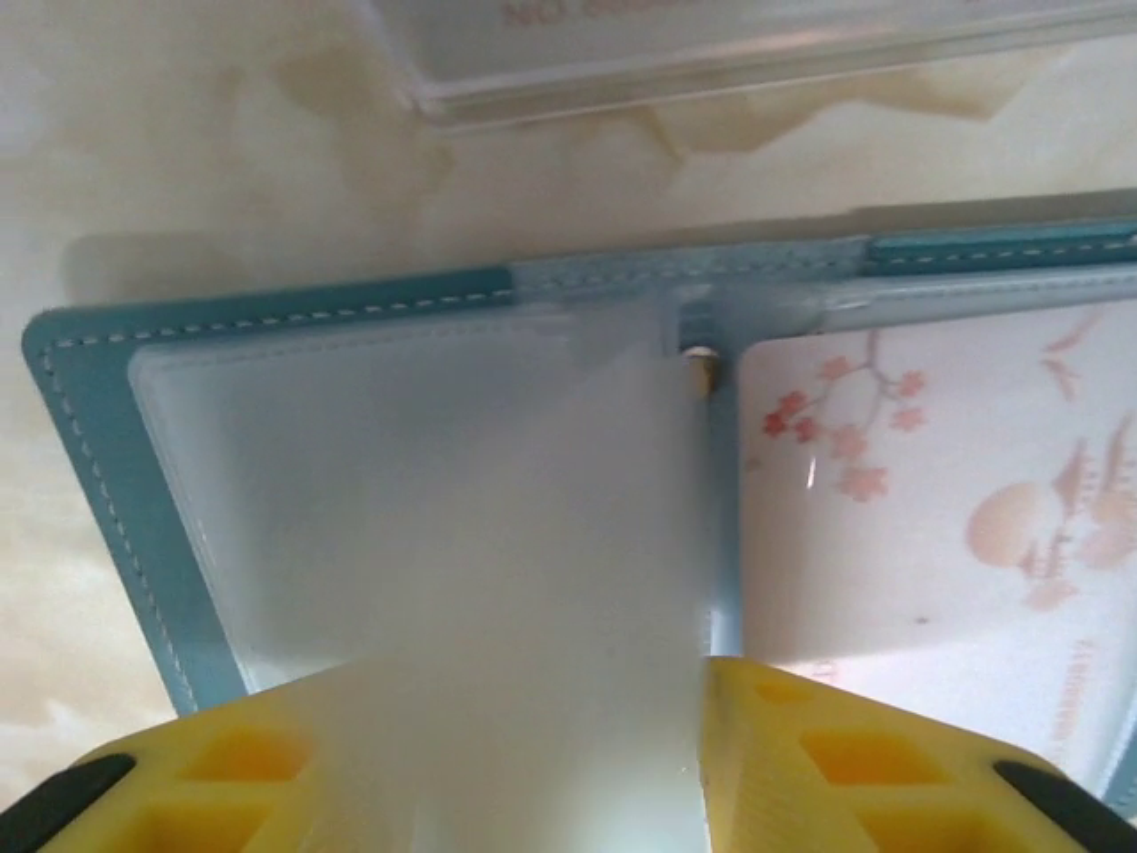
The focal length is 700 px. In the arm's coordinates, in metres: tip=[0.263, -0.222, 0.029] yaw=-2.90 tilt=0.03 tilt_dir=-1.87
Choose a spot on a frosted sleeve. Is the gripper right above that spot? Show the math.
Frosted sleeve: pixel (480, 534)
Where the gripper would land: (561, 622)
Error right in the image ≈ -0.012 m
Error up in the image ≈ 0.015 m
Image right, in the arm's axes = (cos(yaw), sin(yaw)) = (cos(-2.90), sin(-2.90)) = (-0.971, -0.239)
Image up, in the arm's axes = (-sin(yaw), cos(yaw)) = (0.239, -0.971)
Move = error right * image right + error up * image up = -0.012 * (-0.971, -0.239) + 0.015 * (0.239, -0.971) = (0.015, -0.012) m
New position = tip + move = (0.263, -0.222) + (0.015, -0.012) = (0.278, -0.234) m
Distance to move = sqrt(0.015^2 + (-0.012)^2) = 0.019 m
Lined up (within 0.02 m)? 0.019 < 0.02, so yes
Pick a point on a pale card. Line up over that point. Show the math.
Pale card: pixel (960, 516)
Where the gripper would land: (561, 622)
Error right in the image ≈ 0.055 m
Error up in the image ≈ 0.021 m
Image right, in the arm's axes = (cos(yaw), sin(yaw)) = (cos(-2.90), sin(-2.90)) = (-0.971, -0.239)
Image up, in the arm's axes = (-sin(yaw), cos(yaw)) = (0.239, -0.971)
Move = error right * image right + error up * image up = 0.055 * (-0.971, -0.239) + 0.021 * (0.239, -0.971) = (-0.048, -0.034) m
New position = tip + move = (0.263, -0.222) + (-0.048, -0.034) = (0.215, -0.256) m
Distance to move = sqrt((-0.048)^2 + (-0.034)^2) = 0.059 m
Lined up already (within 0.02 m)? 0.059 >= 0.02, so no
